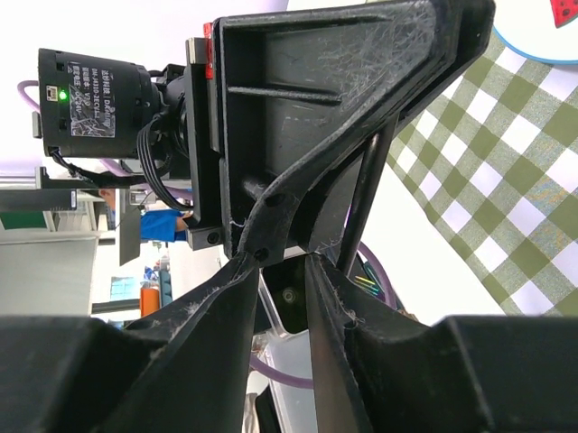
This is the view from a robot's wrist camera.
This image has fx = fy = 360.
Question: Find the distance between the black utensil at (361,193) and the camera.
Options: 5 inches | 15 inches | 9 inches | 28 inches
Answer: 5 inches

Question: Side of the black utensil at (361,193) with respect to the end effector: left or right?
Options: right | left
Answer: right

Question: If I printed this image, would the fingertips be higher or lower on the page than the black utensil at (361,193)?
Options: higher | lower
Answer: lower

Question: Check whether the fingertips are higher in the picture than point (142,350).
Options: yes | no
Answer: yes

